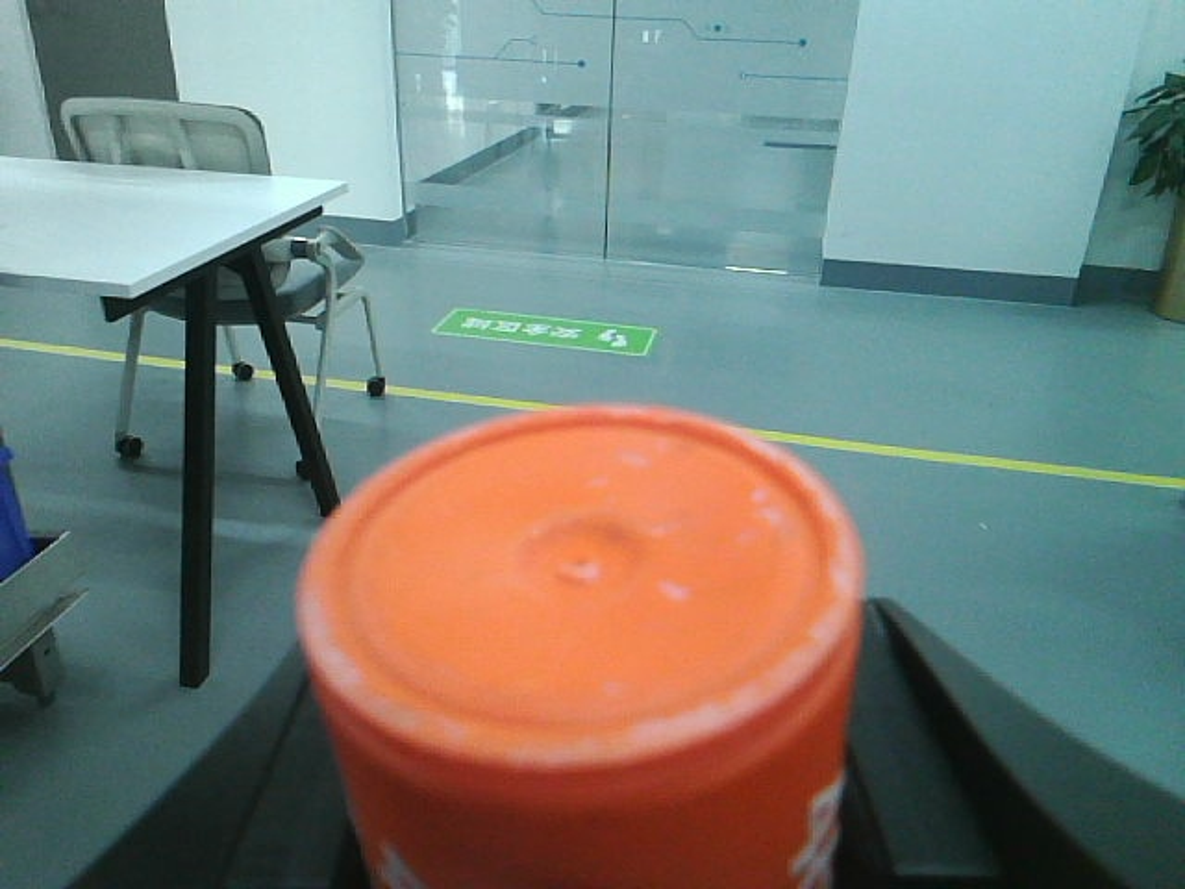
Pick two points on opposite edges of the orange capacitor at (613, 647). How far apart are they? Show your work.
Physical size: about 4.4 cm
Opposite edges: (304, 647), (858, 647)
Apparent size = 858 - 304 = 554 px
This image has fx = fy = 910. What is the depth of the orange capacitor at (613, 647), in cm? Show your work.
Depth = focal length * physical size / apparent size = 910 * 4.4 / 554 = 7.2 cm
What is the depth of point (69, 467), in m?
2.287
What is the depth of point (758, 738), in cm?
6.5
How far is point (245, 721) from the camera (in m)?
0.085
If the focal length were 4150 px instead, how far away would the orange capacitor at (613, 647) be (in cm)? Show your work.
Depth = focal length * physical size / apparent size = 4150 * 4.4 / 554 = 33.0 cm
